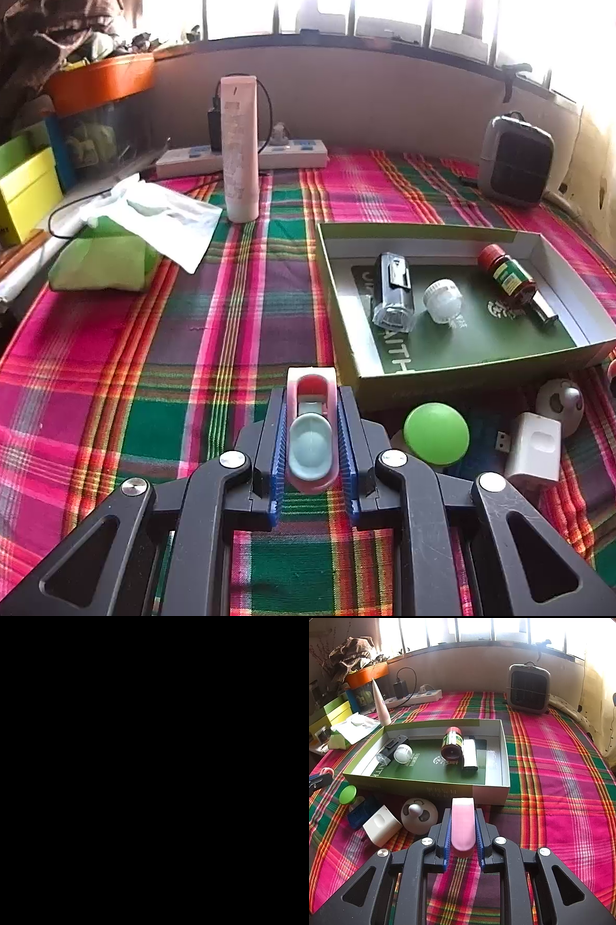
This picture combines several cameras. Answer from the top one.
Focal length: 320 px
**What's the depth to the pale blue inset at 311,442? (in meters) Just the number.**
0.099

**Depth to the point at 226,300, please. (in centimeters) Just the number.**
23.3

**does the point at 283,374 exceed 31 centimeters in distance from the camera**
no

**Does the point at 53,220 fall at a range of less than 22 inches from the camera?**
yes

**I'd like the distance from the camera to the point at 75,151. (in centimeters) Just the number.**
41.1

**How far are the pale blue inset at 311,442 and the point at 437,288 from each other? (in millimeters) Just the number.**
152

